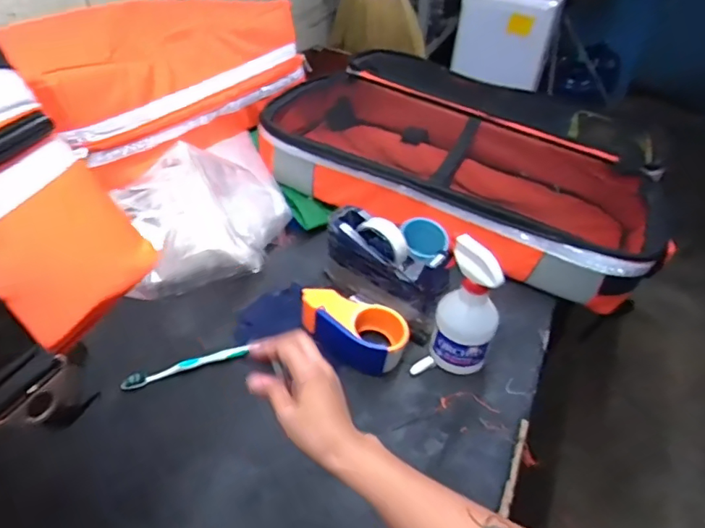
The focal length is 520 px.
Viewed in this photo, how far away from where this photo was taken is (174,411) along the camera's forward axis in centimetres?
66.7

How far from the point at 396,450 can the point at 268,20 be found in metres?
0.90

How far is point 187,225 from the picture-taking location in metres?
0.84

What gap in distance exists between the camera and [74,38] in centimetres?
76.3

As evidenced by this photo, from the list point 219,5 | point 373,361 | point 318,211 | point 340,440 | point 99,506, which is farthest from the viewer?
point 219,5

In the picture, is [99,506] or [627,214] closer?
[99,506]

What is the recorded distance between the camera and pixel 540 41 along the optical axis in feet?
5.70

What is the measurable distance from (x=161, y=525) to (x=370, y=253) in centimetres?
42.6

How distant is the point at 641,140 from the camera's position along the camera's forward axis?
3.686 feet

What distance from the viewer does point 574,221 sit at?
922 millimetres

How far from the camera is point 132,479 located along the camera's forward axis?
1.991ft

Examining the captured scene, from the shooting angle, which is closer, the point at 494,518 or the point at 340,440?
the point at 494,518

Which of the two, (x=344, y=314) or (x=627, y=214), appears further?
(x=627, y=214)

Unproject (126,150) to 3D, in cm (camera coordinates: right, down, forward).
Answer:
(-36.9, -18.5, 84.6)

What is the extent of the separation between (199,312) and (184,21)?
1.887 ft

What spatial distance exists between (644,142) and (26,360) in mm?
1203

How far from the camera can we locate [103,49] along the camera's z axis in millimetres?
810

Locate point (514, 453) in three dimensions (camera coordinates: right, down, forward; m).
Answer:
(0.195, 0.229, 0.626)

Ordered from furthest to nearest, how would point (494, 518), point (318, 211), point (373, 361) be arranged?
point (318, 211)
point (373, 361)
point (494, 518)

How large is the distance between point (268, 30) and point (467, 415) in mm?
864

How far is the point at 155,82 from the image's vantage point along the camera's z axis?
0.88m

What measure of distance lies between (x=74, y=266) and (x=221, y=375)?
417mm

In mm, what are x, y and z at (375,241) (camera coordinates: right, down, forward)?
(33, -32, 758)
